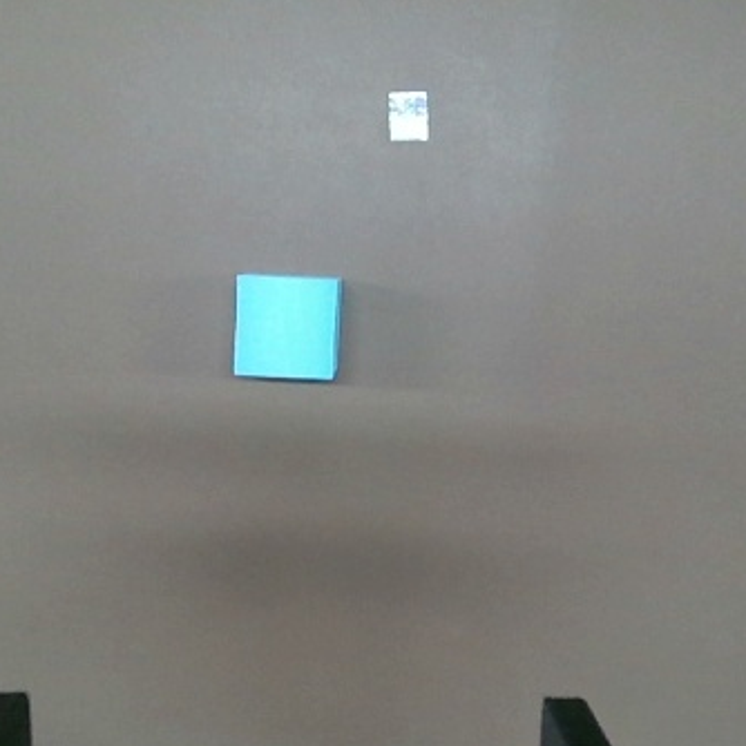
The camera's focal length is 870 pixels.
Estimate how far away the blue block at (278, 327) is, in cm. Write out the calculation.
Real span ≈ 6.2 cm
Endpoints: (235, 325), (337, 330)
Span in pixels = √((337 − 235)² + (330 − 325)²) = 102 px
Distance from the camera = focal length × real span / span in pixels = 870 × 6.2 / 102 = 52.9 cm
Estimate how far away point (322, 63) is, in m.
0.55
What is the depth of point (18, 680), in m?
0.62
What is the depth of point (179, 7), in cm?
54.1
